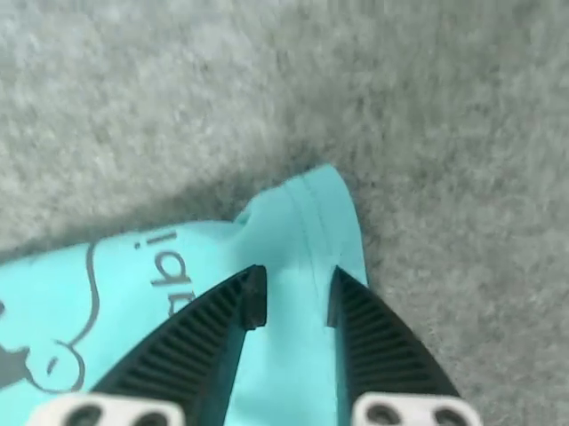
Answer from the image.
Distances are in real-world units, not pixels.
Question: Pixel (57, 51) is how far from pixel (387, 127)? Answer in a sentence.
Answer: Measured point to point, pixel (387, 127) and pixel (57, 51) are 0.120 m apart.

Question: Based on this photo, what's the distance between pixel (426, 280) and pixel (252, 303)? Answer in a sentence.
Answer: Measured point to point, pixel (426, 280) and pixel (252, 303) are 0.073 m apart.

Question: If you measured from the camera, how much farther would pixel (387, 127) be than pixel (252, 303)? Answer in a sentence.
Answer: The depth of pixel (387, 127) exceeds that of pixel (252, 303) by 0.024 m.

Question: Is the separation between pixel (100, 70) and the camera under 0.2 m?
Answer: yep

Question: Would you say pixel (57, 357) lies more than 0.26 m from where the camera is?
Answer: nope

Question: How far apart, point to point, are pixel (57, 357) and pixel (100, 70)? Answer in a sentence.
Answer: From pixel (57, 357) to pixel (100, 70) it is 0.109 m.

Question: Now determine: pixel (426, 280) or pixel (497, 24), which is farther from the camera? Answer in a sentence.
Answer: In this photo, of pixel (426, 280) and pixel (497, 24), the more distant one is pixel (426, 280).

